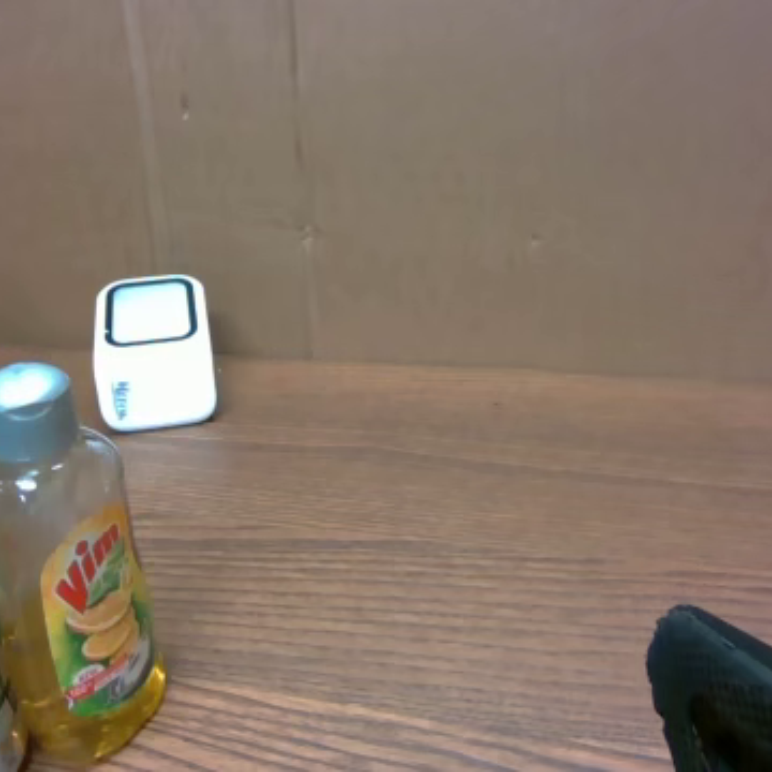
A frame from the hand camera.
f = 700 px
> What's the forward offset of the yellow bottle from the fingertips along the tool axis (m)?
0.13
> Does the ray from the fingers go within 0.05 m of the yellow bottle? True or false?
false
